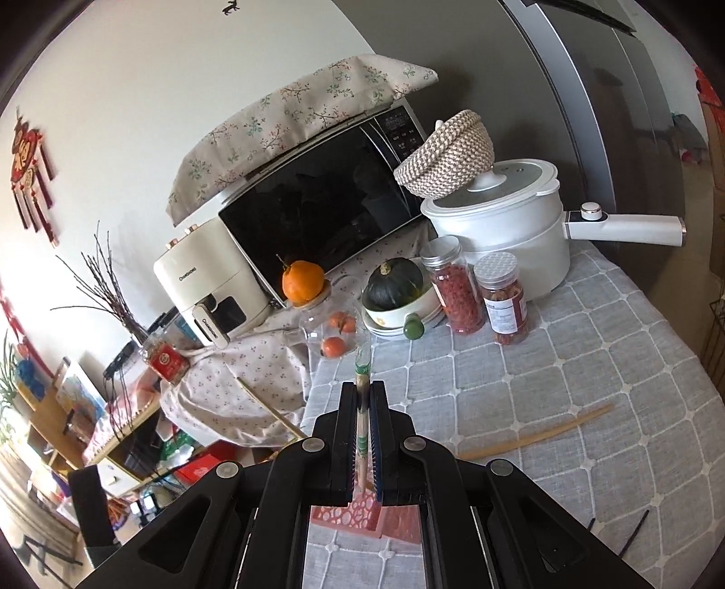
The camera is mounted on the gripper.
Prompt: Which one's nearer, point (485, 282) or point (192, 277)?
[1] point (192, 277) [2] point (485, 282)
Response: 2

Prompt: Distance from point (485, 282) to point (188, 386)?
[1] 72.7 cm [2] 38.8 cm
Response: 1

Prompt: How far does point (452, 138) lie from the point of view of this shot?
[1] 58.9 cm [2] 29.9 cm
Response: 2

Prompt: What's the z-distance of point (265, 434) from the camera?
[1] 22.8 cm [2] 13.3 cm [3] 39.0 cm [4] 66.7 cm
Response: 4

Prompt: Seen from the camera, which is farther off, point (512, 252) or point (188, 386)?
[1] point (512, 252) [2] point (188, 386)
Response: 2

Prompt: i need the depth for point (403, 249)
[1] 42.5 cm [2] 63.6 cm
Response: 2

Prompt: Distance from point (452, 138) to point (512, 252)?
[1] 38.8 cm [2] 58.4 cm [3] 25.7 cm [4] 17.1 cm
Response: 4

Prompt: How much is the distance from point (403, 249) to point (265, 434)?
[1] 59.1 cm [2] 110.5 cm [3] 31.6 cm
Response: 1

